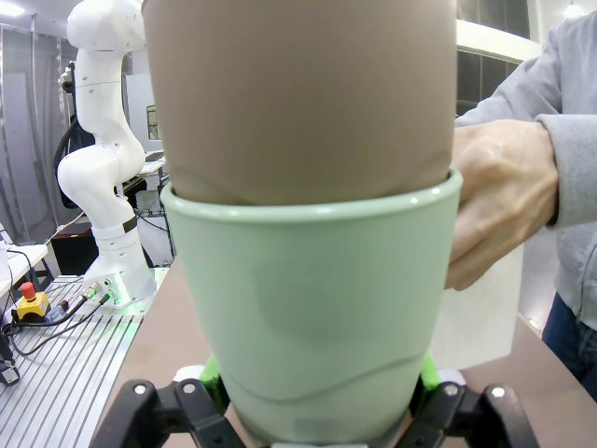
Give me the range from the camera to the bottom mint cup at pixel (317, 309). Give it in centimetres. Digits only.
6.8
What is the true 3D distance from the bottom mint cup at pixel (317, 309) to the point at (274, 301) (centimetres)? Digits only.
0.9
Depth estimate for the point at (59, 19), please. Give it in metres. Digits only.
3.039
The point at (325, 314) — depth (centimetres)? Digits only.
6.9
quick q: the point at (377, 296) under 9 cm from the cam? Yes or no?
Yes
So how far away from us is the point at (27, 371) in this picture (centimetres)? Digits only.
51.9
